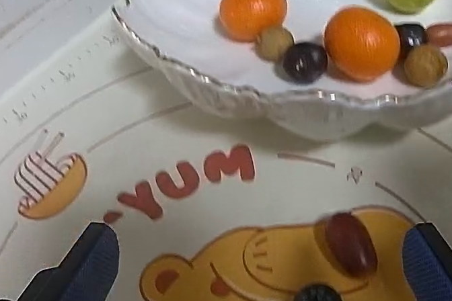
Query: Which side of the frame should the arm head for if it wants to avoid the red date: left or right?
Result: left
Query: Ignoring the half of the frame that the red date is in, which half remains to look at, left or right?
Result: left
